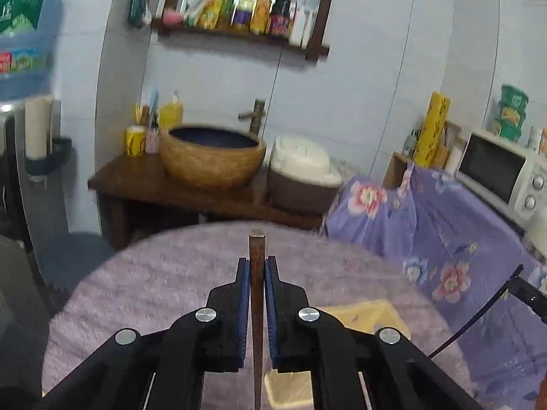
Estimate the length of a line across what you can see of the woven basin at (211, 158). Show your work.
Physical span ≈ 35.1 cm
Opposite edges: (157, 145), (259, 168)
Span in the image = sqrt((259 - 157)^2 + (168 - 145)^2) = 105 px
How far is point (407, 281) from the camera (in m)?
0.562
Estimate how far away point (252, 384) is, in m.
0.299
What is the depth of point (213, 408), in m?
0.254
